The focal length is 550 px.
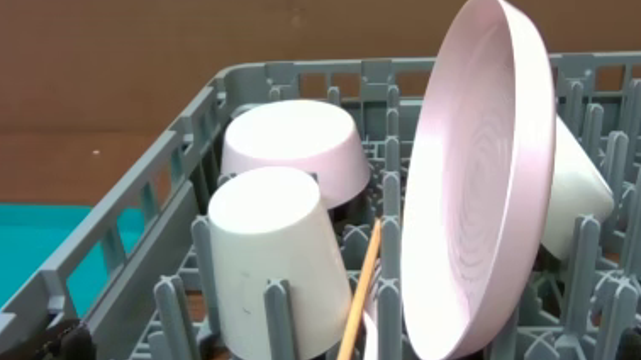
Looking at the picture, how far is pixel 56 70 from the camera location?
0.666m

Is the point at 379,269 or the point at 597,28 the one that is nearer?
the point at 379,269

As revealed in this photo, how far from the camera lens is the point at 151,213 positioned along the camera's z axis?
377mm

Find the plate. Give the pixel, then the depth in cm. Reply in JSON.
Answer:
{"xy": [479, 185], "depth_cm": 28.9}

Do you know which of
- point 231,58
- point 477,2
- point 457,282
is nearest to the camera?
point 477,2

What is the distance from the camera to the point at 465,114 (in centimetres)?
31.6

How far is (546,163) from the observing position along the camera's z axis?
18.9cm

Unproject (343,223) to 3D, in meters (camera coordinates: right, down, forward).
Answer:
(0.018, 0.032, 0.416)

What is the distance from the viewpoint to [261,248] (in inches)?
10.45

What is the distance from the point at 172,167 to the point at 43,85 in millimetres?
359

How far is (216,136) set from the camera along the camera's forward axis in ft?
1.603

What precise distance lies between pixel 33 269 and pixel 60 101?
30.5 cm

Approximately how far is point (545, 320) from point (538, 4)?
34.1 centimetres

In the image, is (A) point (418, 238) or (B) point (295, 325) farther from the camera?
(A) point (418, 238)

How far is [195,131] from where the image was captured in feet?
1.465

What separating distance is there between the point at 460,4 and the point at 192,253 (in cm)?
35.5

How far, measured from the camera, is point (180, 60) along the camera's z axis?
0.630 metres

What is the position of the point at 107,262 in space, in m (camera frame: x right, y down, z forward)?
(-0.122, 0.047, 0.329)
